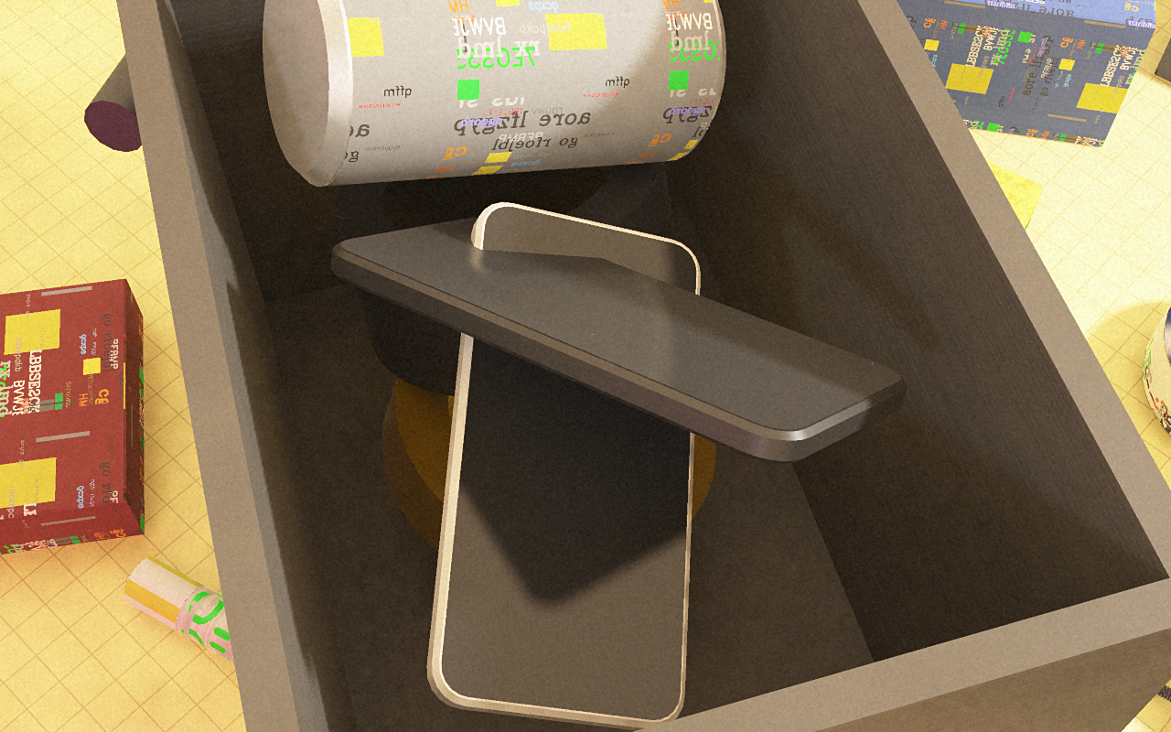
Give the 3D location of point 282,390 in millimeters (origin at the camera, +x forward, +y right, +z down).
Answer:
(581, -117, 9)

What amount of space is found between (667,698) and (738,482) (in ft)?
0.622

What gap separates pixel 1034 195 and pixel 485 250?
11.54 inches

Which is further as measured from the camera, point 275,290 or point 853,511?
point 275,290

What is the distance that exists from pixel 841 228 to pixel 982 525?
0.104 metres

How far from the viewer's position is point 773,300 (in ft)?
1.792

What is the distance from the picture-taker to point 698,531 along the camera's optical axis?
0.559m

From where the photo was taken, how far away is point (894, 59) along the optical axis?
392 mm

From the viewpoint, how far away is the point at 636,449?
410 mm

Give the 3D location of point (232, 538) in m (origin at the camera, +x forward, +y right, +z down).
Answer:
(0.318, -0.074, 0.036)

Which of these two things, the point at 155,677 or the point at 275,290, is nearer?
the point at 155,677

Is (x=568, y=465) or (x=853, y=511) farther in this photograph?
(x=853, y=511)

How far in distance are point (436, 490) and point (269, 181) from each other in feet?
0.497

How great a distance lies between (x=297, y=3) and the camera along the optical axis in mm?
403

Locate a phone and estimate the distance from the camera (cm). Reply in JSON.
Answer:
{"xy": [632, 339], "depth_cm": 36.7}

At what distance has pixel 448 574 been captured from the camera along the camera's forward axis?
380 mm

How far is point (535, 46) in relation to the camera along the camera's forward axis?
0.410 meters

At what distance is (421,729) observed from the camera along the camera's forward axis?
519 millimetres
